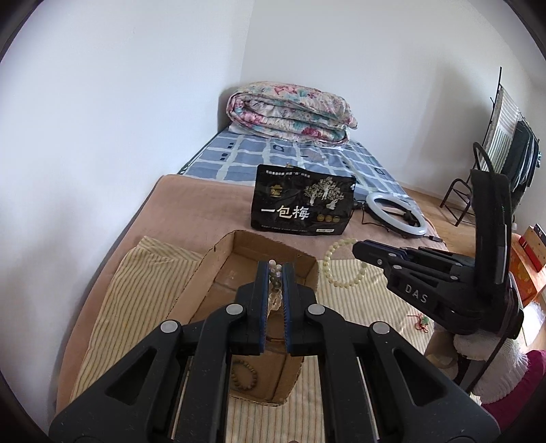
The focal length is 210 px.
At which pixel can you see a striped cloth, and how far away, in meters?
(137,307), 0.267 meters

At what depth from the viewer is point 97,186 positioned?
0.29m

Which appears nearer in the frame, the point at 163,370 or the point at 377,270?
the point at 163,370

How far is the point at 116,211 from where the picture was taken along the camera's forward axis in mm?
369

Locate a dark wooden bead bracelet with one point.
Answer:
(244, 375)

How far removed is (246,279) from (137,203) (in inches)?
13.61

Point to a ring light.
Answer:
[396, 213]

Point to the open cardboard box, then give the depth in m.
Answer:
(309,264), 0.368 m

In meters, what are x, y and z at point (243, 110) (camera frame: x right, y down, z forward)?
(-0.162, -0.562, 1.033)

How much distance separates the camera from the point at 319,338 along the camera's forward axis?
67 mm

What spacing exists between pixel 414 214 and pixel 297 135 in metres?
0.76

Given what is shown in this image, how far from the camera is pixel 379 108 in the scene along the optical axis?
141.4 cm

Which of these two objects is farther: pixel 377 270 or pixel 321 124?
pixel 321 124

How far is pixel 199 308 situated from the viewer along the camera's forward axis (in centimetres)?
29.7

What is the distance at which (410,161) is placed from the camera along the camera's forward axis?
167.0 cm

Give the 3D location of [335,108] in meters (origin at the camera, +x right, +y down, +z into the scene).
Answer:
(0.338, -0.582, 1.008)

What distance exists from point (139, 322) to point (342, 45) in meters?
1.84

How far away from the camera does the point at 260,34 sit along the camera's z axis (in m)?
1.11

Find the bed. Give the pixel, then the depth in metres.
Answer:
(205, 204), 0.525 metres

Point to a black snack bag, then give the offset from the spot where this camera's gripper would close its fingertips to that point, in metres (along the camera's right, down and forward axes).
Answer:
[302,201], offset (0.065, -0.065, 0.345)

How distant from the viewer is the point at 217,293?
0.33 m

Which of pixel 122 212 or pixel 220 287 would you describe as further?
pixel 122 212

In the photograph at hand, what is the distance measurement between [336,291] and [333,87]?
1522 mm
